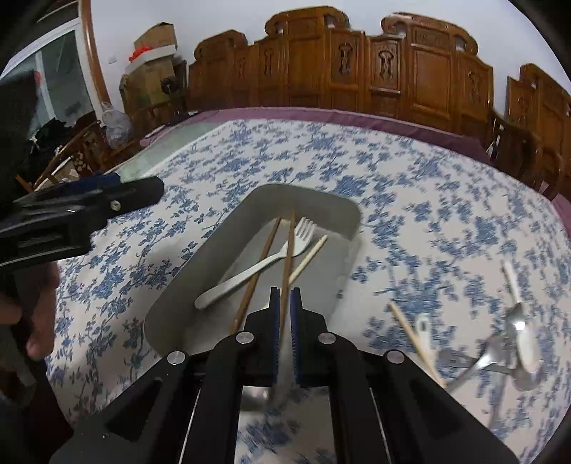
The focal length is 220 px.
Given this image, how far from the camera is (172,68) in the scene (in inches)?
49.38

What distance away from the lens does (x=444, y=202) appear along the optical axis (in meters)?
0.27

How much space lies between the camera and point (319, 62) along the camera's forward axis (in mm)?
906

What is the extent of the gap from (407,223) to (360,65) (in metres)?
1.08

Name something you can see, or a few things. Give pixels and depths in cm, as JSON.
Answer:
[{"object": "white fork", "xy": [261, 266], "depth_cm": 22.3}, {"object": "grey metal tray", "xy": [321, 200], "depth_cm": 23.1}, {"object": "white spoon", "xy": [425, 332], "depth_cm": 15.1}, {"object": "pale chopstick", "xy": [311, 257], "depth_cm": 22.9}]

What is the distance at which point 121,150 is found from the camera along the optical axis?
49.82 inches

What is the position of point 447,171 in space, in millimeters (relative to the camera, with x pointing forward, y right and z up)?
(333, 324, 139)

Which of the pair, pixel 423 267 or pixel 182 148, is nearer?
pixel 423 267

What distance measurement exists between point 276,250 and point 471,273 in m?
0.24

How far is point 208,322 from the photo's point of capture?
19.4cm

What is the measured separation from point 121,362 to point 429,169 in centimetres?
56.0

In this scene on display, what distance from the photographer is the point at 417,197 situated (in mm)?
286

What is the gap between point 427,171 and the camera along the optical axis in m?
0.33

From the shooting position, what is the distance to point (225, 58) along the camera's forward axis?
1.13m

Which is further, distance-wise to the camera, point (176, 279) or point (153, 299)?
point (153, 299)

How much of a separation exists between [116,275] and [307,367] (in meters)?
0.31

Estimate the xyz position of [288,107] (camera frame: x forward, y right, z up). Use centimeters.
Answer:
(110.1, 2.2, 76.5)

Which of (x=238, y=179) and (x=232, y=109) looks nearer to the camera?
(x=238, y=179)
